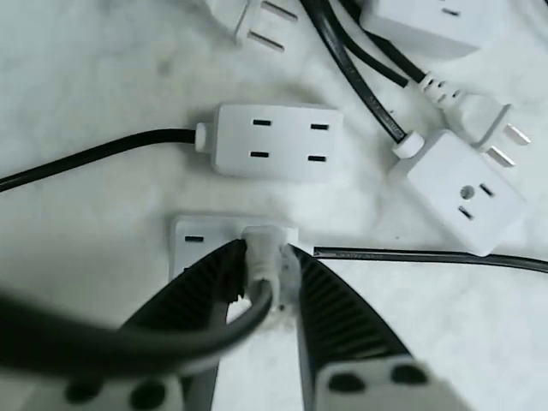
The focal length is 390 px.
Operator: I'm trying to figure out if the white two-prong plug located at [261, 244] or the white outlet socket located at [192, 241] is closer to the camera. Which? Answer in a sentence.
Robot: It looks like the white two-prong plug is nearer.
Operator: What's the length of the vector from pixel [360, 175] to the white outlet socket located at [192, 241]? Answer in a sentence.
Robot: They're about 7.7 centimeters apart.
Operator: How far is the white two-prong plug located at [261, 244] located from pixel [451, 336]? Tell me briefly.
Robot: About 10.7 centimeters.
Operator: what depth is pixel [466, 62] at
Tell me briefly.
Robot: 16.7 centimeters from the camera.
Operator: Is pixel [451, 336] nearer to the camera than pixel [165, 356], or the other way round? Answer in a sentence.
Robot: I'd say pixel [165, 356].
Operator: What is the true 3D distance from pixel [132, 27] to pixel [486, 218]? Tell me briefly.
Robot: Just about 16.1 centimeters.
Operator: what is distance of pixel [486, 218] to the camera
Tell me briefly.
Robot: 15.4 centimeters, roughly.
